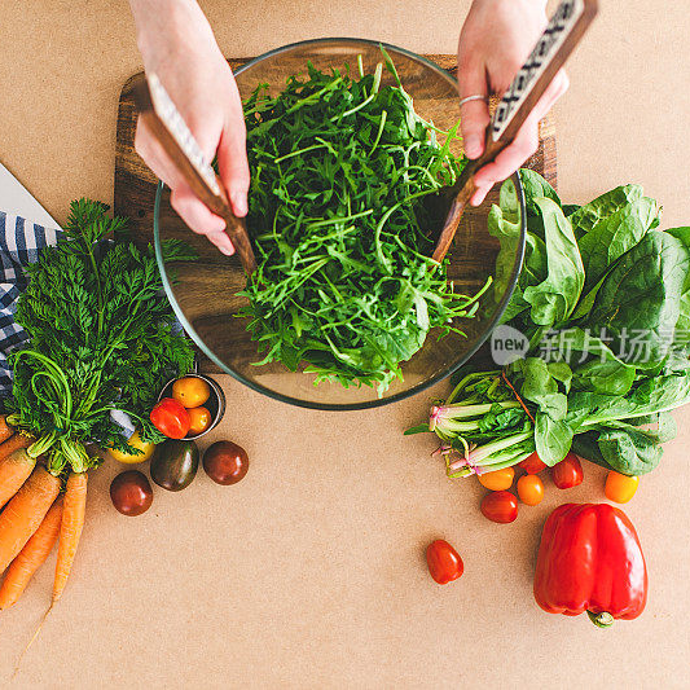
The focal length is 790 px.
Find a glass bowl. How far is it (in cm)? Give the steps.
Pixel: (228, 277)
Endpoints: (256, 389), (438, 67)
Size in the image = sqrt((438 - 256)**2 + (389 - 67)**2) = 370 px
Actual size ~ 24.4 cm
Distance = focal length * actual size / size in the image = 790 * 24.4 / 370 = 52.1 cm
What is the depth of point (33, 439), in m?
0.624
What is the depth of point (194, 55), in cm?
45.6
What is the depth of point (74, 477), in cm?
61.4
